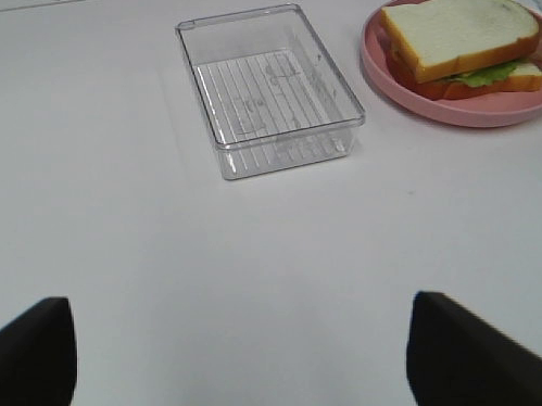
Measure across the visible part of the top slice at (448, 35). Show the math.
Real size: about 14.0 cm
Edges: (396, 46), (534, 19)
Size in the image = sqrt((534 - 396)^2 + (46 - 19)^2) = 141 px
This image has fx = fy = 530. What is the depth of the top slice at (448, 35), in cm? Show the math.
Depth = focal length * real size / size in the image = 530 * 14.0 / 141 = 52.6 cm
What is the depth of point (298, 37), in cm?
56.9
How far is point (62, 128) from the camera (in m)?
0.520
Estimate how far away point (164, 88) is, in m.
0.559
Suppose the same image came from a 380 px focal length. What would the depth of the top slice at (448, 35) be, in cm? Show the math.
Depth = focal length * real size / size in the image = 380 * 14.0 / 141 = 37.7 cm
